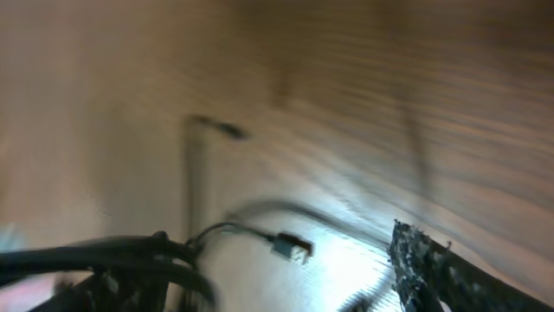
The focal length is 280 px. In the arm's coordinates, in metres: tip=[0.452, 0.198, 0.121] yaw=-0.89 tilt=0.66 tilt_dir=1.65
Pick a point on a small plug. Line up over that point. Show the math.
Small plug: at (291, 247)
Spot straight below the gripper: (372, 192)
Gap right in the picture ≈ -0.070 m
Gap up in the picture ≈ -0.058 m
Picture right, in the arm's axes = (cos(yaw), sin(yaw)) = (cos(-0.89), sin(-0.89)) = (0.629, -0.777)
Picture up, in the arm's axes = (-sin(yaw), cos(yaw)) = (0.777, 0.629)
Move = gap right * picture right + gap up * picture up = -0.070 * (0.629, -0.777) + (-0.058) * (0.777, 0.629) = (-0.089, 0.018) m
New position = tip + move = (0.452, 0.198) + (-0.089, 0.018) = (0.363, 0.216) m
Length of the move = sqrt((-0.089)^2 + 0.018^2) = 0.091 m
Lined up already (within 0.02 m)? 0.091 >= 0.02, so no
